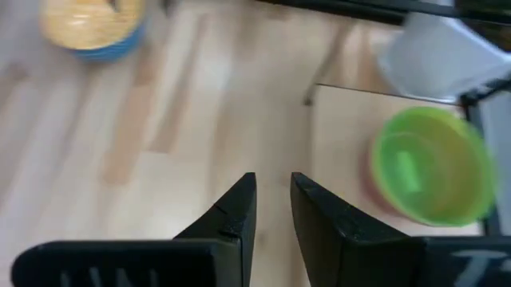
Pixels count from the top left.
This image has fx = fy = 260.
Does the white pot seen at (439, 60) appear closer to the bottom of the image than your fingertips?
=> No
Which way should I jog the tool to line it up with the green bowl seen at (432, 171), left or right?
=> Right
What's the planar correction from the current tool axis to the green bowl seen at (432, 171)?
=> Right: 7.0 in, down: 2.6 in
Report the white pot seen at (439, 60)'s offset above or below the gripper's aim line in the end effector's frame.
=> Up: 1.6 in
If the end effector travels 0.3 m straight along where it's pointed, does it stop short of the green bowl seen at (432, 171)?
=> No
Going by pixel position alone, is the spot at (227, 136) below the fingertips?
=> No
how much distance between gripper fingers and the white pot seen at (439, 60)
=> About 11.9 in
